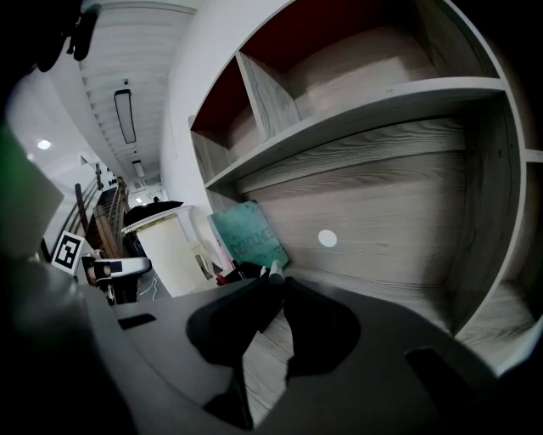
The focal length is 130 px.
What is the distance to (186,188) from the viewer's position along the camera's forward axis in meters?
1.11

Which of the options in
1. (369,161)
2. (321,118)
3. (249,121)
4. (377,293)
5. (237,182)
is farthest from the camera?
(237,182)

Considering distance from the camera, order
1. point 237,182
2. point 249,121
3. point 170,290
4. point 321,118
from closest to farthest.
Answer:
point 321,118 < point 249,121 < point 237,182 < point 170,290

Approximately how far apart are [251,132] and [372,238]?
1.407ft

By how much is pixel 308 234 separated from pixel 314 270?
0.12m

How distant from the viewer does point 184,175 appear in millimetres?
1030

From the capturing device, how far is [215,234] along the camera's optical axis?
348 mm

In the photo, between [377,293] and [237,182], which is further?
[237,182]

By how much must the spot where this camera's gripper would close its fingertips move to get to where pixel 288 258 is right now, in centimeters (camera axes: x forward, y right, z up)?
(33.4, 5.5, -9.5)

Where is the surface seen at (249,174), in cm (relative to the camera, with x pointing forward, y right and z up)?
(39.4, -8.4, 13.5)

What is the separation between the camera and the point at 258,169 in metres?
0.35

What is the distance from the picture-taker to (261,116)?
16.2cm

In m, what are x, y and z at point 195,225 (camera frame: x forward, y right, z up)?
(1.332, -0.913, -0.099)

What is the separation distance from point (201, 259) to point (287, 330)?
1.13 m

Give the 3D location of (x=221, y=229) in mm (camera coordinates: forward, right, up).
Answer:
(339, -148, -36)

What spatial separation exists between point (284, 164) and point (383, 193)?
220mm

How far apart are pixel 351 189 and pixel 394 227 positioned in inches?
4.52

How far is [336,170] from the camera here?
0.24 m

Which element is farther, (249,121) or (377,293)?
(249,121)

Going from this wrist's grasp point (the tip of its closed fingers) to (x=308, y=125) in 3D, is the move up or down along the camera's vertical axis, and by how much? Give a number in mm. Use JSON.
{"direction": "up", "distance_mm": 157}

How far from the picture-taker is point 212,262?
128.6 cm

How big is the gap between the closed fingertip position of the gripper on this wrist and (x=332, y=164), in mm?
231

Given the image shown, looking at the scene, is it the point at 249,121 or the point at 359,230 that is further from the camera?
the point at 249,121

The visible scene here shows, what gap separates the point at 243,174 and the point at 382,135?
340 millimetres

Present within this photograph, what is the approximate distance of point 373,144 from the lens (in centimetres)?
16.5

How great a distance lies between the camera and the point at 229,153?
44.5 cm

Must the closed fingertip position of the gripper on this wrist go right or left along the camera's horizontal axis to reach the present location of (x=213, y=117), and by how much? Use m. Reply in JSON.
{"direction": "left", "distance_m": 0.187}
